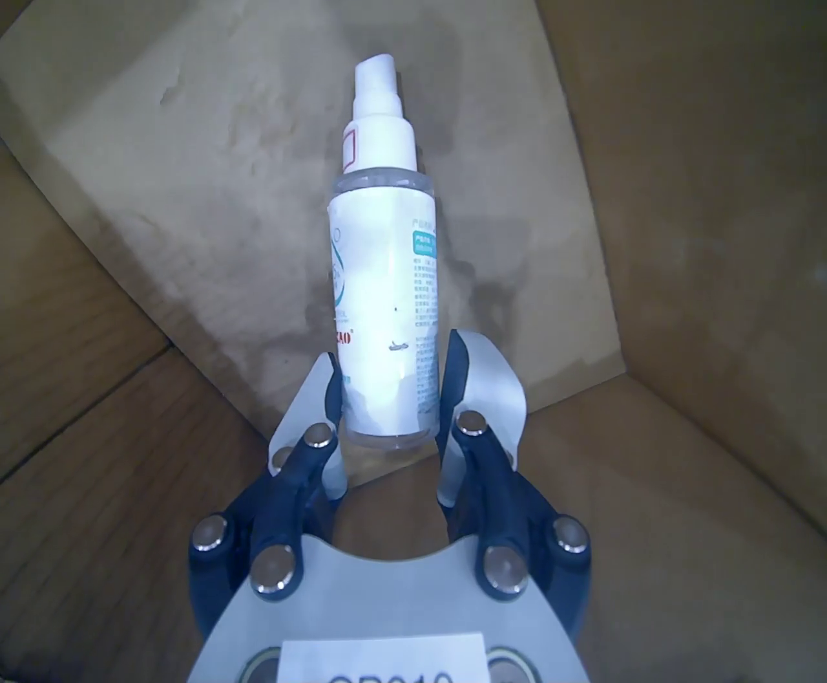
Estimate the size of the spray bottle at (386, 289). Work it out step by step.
True size ≈ 12.7 cm
Opposite edges: (371, 57), (397, 447)
Size in pixels = √((397 - 371)² + (447 - 57)²) = 391 px
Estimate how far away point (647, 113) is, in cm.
8.5
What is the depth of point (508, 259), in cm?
15.1
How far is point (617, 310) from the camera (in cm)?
16.1
